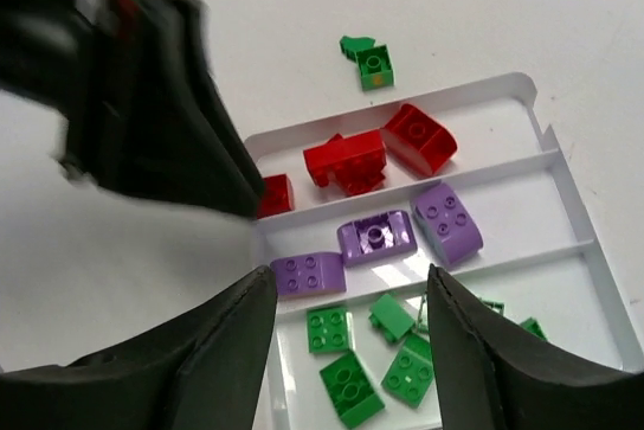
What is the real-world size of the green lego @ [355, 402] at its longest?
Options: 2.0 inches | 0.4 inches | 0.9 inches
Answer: 2.0 inches
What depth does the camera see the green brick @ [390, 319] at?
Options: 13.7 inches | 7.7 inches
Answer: 13.7 inches
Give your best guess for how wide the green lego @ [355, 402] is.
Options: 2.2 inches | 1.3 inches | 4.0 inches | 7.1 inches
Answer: 1.3 inches
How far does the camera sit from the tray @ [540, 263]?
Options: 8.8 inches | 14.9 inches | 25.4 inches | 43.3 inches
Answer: 14.9 inches
